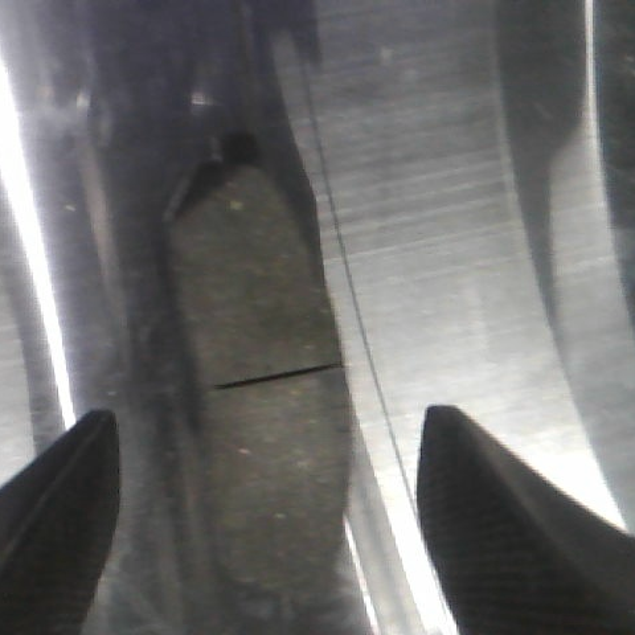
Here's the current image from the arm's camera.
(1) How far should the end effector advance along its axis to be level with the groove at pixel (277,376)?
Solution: 4.4 centimeters
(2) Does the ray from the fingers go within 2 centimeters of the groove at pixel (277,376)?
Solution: yes
